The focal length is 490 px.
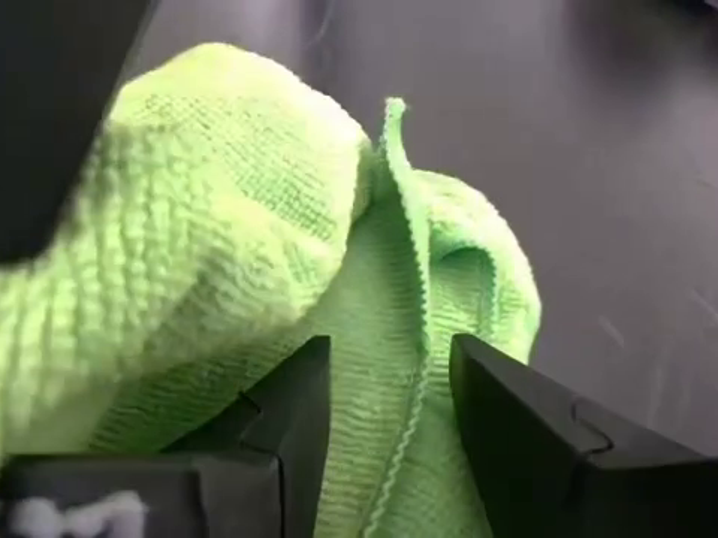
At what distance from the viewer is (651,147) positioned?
6.92 inches

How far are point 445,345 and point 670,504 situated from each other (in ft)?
0.212

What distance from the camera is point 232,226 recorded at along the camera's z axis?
7.2 cm

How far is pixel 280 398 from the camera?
7.3 centimetres

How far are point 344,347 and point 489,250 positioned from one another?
1.63 inches

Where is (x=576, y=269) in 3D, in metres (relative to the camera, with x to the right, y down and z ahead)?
(0.065, 0.000, 0.146)

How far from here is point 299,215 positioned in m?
0.086

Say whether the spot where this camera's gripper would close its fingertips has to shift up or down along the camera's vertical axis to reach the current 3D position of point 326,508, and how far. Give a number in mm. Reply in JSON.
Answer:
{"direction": "down", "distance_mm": 27}

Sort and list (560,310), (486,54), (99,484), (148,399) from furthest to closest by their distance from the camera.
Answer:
(486,54)
(560,310)
(148,399)
(99,484)

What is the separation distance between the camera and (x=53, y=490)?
0.034 metres

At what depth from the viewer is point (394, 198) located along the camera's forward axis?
0.116m

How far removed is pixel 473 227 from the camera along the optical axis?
0.392 ft

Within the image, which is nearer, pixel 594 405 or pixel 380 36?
pixel 594 405

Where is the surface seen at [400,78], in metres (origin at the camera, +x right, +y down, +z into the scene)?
(0.016, -0.076, 0.194)

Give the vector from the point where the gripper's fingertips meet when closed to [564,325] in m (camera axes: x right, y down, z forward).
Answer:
(0.050, -0.003, 0.027)

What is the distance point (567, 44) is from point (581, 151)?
6.6 cm

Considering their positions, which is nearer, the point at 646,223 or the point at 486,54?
the point at 646,223

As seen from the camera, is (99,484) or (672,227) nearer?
(99,484)

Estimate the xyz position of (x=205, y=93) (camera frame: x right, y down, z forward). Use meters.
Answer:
(-0.027, -0.030, 0.083)

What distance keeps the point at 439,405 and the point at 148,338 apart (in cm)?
6.1

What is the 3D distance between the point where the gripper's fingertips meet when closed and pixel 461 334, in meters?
0.016

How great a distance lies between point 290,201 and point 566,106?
5.71 inches

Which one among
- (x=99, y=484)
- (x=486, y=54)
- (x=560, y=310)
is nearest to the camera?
(x=99, y=484)

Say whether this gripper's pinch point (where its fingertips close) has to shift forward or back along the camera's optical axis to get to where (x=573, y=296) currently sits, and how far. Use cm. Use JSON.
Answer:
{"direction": "forward", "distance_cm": 3.2}

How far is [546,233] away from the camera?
0.503 feet

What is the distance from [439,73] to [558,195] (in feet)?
0.237

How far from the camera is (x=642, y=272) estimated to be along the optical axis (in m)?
0.146
